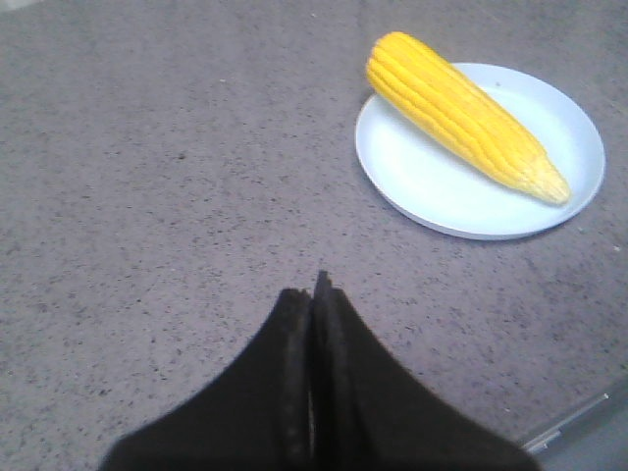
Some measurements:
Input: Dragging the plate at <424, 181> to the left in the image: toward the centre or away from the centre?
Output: toward the centre
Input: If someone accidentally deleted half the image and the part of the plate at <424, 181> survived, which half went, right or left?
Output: left
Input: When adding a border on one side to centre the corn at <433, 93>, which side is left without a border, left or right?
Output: left
